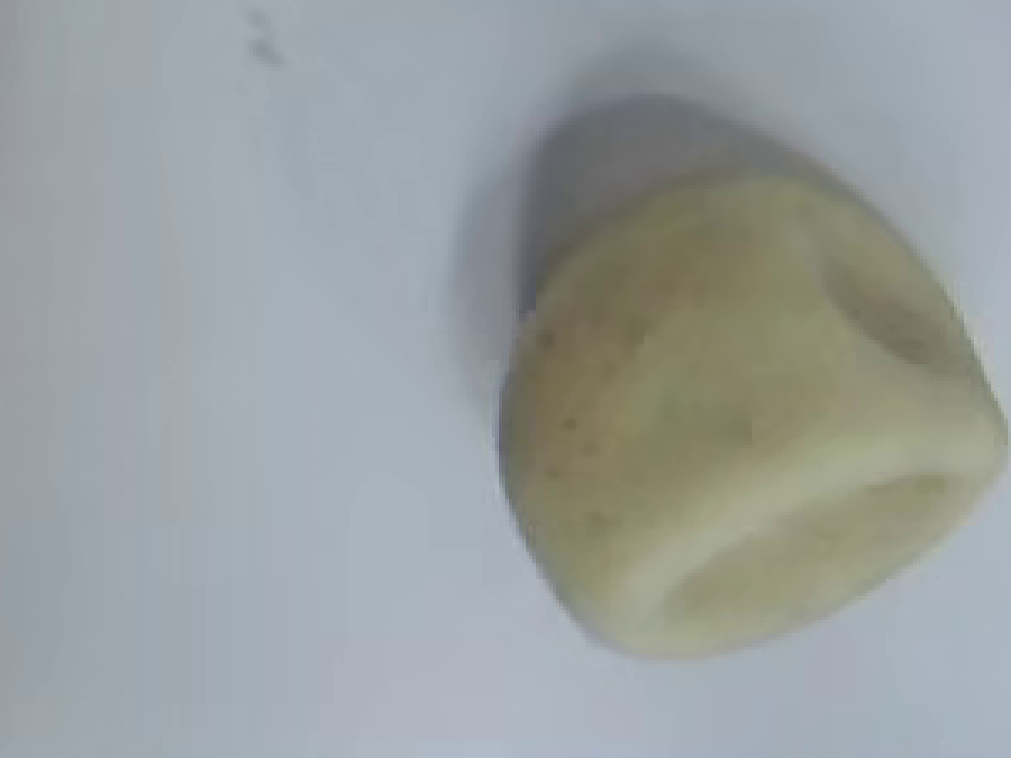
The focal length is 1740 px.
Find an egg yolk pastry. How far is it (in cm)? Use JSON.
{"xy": [753, 416], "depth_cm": 19.9}
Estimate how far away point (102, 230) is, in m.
0.232
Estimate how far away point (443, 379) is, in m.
0.235
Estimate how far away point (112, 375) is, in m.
0.237
